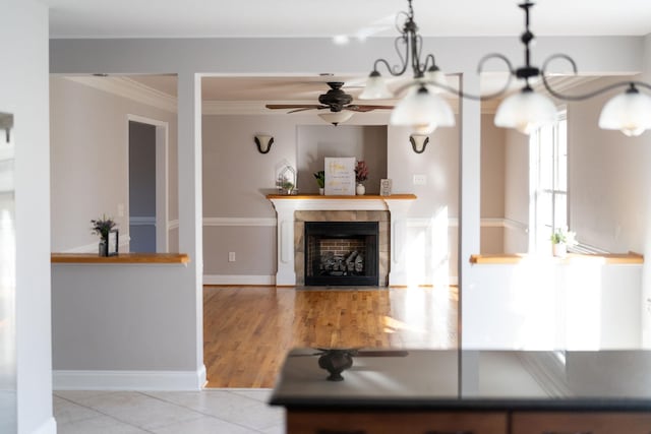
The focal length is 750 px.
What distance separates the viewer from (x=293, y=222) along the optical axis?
31.2ft

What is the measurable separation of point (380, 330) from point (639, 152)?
2955 mm

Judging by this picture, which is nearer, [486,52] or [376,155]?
[486,52]

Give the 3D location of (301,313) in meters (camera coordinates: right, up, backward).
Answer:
(-0.25, -1.01, -7.84)

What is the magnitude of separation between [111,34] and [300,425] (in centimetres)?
340

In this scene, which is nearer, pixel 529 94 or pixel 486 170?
pixel 529 94

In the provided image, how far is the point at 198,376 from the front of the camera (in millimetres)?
5066

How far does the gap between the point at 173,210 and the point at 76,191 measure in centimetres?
289

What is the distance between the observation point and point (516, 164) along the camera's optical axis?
9.02 metres

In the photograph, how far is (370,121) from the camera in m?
9.61

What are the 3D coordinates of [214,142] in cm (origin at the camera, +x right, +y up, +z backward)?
(-143, 95, -962)

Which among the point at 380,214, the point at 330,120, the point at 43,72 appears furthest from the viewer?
the point at 380,214

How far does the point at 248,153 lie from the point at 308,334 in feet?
11.4

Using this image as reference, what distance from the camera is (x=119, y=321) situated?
16.6 ft

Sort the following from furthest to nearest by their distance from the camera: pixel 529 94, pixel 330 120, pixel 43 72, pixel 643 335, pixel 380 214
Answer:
pixel 380 214, pixel 330 120, pixel 643 335, pixel 43 72, pixel 529 94

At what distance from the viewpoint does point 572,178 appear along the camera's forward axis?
21.2ft

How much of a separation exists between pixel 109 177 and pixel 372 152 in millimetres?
4254

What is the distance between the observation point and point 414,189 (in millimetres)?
9633

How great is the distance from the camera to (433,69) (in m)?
3.00

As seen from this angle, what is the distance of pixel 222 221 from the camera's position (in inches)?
380

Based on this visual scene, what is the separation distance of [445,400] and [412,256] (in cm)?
739

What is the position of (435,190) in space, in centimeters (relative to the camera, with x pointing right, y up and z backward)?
(141, 34, -963)

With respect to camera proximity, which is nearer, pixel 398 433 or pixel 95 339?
pixel 398 433
